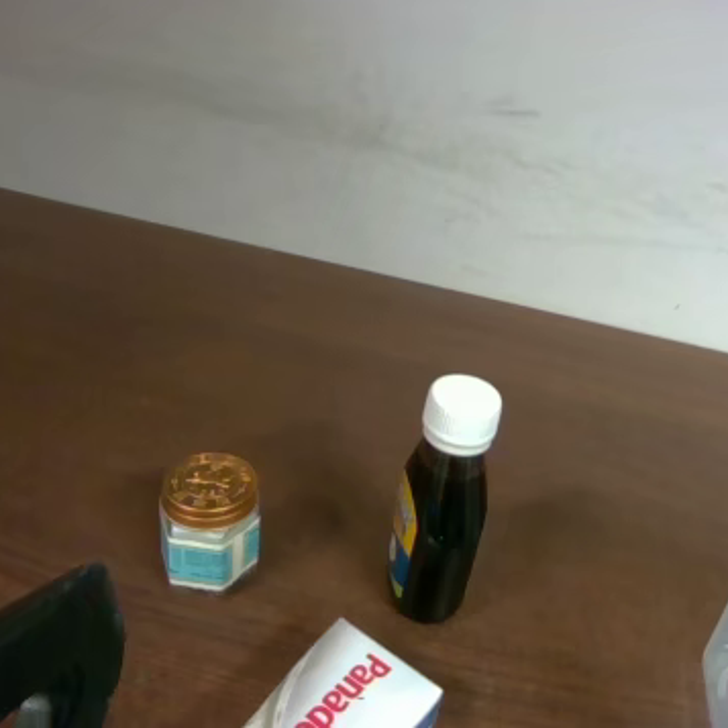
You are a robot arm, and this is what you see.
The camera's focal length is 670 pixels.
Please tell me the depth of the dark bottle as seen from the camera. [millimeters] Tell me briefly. Somewhere near 267 millimetres.
